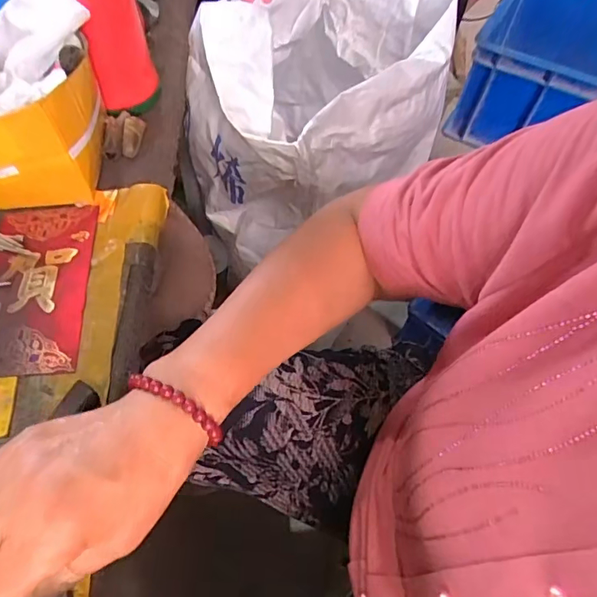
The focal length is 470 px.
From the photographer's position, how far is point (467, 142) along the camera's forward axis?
74.5 centimetres

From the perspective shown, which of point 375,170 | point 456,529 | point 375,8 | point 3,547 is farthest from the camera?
point 375,8

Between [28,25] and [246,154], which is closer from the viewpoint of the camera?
[28,25]

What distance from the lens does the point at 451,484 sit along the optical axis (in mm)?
290

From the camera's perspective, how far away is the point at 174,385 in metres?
0.270

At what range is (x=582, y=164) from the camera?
236mm

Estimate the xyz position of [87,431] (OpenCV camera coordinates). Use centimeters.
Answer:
(-11.5, 7.3, 25.0)

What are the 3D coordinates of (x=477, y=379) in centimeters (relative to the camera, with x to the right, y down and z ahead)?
(10.6, 4.9, 28.8)

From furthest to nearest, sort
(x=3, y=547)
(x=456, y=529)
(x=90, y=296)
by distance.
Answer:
(x=90, y=296), (x=456, y=529), (x=3, y=547)

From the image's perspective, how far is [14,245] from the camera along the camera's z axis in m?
0.393

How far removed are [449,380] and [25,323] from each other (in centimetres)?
31.4

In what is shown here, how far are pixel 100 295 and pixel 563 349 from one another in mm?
323

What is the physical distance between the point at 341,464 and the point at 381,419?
0.198 ft

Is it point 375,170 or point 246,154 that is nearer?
point 246,154

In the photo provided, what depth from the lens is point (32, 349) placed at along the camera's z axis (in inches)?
13.60

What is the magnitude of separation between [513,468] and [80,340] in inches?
11.95

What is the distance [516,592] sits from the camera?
0.248m

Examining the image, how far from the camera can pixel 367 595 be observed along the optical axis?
0.375 meters

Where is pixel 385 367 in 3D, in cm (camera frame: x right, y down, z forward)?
(9.4, 7.5, 51.7)

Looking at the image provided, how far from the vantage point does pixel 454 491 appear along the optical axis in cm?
28.7

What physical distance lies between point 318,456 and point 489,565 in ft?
0.721

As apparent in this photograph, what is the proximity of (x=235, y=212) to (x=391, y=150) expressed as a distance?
0.840 feet

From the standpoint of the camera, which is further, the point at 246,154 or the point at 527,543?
the point at 246,154
